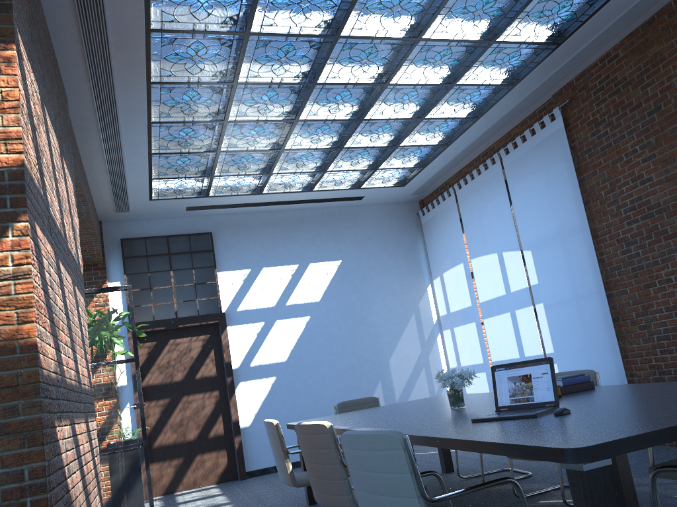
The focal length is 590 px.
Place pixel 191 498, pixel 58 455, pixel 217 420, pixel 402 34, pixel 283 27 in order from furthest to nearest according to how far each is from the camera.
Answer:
pixel 217 420 → pixel 191 498 → pixel 402 34 → pixel 283 27 → pixel 58 455

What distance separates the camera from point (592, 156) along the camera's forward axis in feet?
20.8

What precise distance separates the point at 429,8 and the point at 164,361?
19.8ft

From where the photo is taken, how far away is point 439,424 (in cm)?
343

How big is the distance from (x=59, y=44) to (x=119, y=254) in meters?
4.51

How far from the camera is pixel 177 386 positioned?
8.50 m

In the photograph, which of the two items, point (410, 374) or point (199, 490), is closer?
point (199, 490)

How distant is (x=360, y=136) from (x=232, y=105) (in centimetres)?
186

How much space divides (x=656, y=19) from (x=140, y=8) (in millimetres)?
4560

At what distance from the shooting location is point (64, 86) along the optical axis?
5.04 m

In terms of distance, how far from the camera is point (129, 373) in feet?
19.2

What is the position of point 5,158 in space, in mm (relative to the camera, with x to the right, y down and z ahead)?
(-1520, -540, 2674)

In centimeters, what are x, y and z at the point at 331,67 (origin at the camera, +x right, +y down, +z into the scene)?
(-6, -196, 548)

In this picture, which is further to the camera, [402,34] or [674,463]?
[402,34]

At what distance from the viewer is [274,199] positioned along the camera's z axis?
8917 millimetres

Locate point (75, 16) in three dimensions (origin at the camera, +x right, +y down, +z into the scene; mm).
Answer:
(-1888, -1871, 4198)

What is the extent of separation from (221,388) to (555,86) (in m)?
6.03

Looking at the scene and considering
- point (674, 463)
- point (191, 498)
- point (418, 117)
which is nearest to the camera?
point (674, 463)

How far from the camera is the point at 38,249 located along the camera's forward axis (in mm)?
2831

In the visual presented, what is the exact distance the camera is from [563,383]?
3.99m

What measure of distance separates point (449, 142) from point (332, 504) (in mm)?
5468

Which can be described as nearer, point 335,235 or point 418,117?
point 418,117

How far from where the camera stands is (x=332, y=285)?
9491 mm
